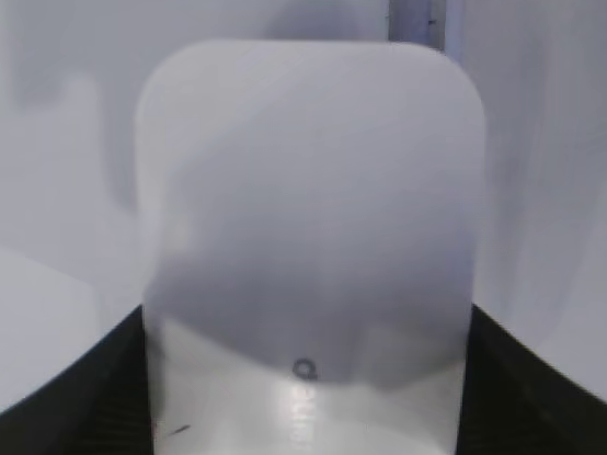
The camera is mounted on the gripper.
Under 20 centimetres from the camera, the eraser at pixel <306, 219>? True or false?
True
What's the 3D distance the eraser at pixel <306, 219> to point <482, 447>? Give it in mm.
~51 millimetres
